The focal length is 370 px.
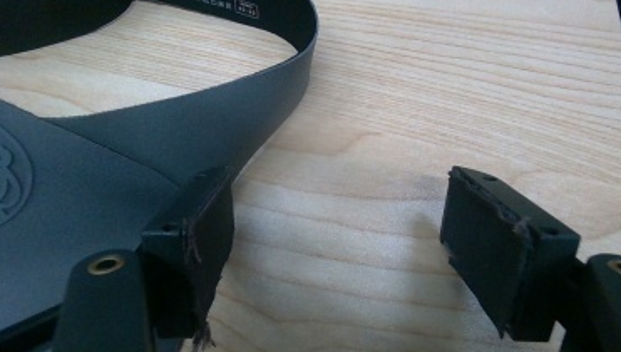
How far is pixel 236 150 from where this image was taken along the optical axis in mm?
95

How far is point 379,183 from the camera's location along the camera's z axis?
0.391 ft

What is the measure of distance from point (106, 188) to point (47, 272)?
24mm

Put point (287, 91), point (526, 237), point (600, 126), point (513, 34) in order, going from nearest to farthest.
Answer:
point (526, 237), point (287, 91), point (600, 126), point (513, 34)

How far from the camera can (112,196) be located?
81 millimetres

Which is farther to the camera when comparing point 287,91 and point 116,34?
point 116,34

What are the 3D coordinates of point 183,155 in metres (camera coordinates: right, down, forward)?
(-0.030, -0.005, 0.085)

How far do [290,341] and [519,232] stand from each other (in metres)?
0.062

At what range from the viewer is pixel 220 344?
9.4cm

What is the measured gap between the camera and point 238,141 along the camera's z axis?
94 millimetres

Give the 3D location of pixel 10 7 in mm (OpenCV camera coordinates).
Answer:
(-112, -63, 133)

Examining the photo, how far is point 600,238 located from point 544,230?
0.068m

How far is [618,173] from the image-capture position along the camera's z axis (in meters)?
0.123

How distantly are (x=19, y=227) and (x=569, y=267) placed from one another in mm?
106

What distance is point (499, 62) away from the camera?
14.7 centimetres

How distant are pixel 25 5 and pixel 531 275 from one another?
18.1cm

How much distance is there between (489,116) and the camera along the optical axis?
0.438 ft

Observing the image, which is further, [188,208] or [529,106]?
[529,106]

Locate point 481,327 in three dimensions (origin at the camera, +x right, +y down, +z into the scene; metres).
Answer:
(0.046, 0.041, 0.098)

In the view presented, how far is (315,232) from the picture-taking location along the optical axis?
0.362 ft

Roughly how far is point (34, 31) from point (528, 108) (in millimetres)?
193

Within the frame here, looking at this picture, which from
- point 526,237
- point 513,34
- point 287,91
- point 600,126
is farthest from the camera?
point 513,34

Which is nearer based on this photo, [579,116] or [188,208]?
[188,208]
